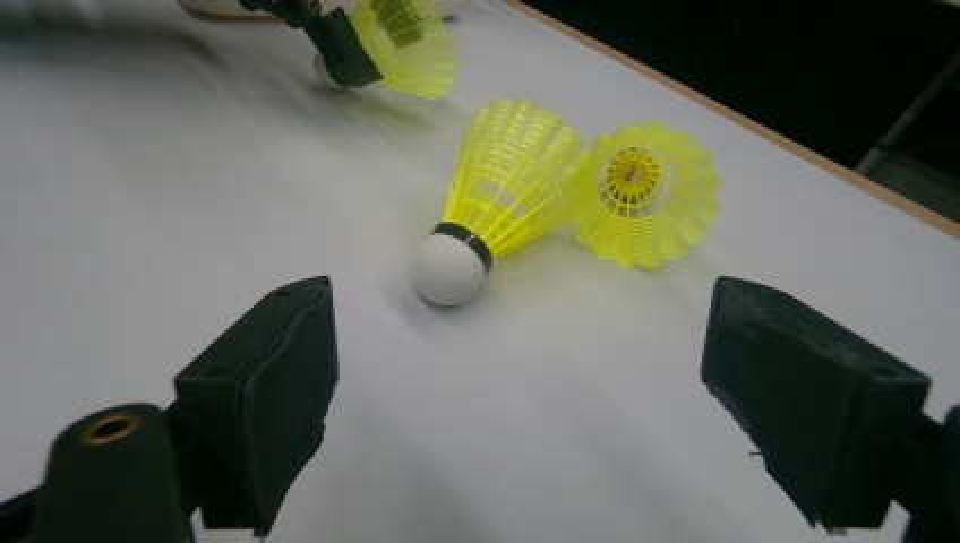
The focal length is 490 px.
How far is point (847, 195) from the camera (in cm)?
34.5
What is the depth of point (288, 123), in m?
0.26
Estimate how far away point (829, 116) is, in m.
1.36
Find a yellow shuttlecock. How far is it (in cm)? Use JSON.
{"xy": [648, 179], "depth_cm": 24.9}
